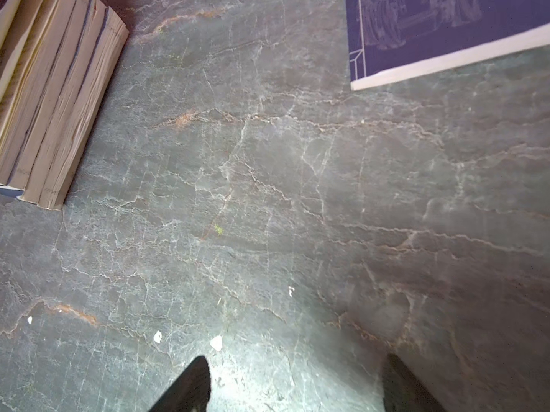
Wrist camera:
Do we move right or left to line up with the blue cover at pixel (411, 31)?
Right
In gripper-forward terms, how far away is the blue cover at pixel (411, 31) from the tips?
13.2 centimetres
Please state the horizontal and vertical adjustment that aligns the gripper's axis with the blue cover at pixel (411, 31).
7.2 centimetres right / 11.8 centimetres up
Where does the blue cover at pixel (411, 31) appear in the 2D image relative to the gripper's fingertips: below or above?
Above
